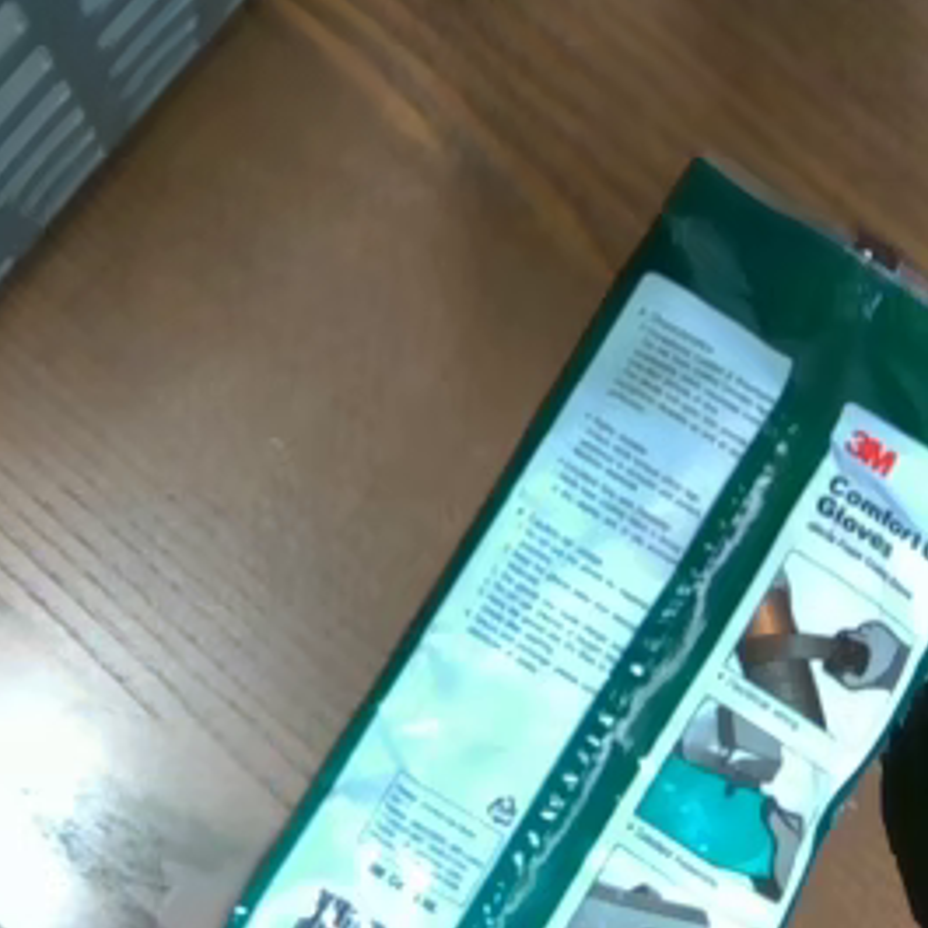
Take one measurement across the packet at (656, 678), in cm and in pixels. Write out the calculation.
Real size ≈ 12.9 cm
Edge pixels: (456, 557), (845, 793)
Size in the image = √((845 - 456)² + (793 - 557)²) = 455 px
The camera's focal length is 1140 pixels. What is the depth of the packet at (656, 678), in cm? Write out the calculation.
Depth = focal length · real size / size in the image = 1140 · 12.9 / 455 = 32.3 cm
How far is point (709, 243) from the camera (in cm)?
34.5
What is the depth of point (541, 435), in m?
0.34
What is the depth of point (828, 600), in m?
0.33
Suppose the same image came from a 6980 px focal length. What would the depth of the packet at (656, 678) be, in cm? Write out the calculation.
Depth = focal length · real size / size in the image = 6980 · 12.9 / 455 = 197.9 cm
